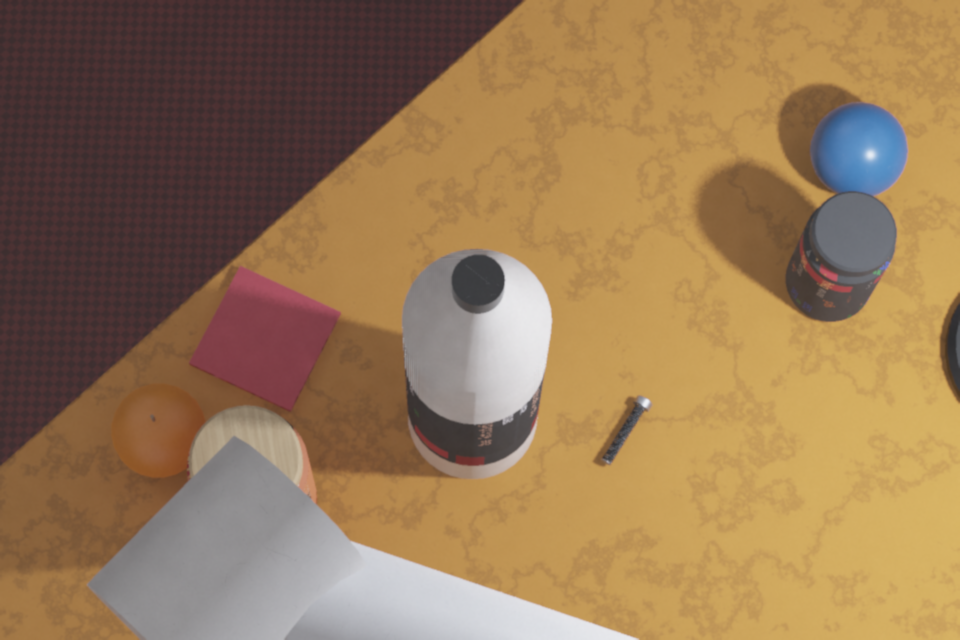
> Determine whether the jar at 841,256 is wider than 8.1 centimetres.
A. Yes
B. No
B. No
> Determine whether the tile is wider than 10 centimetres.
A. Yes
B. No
B. No
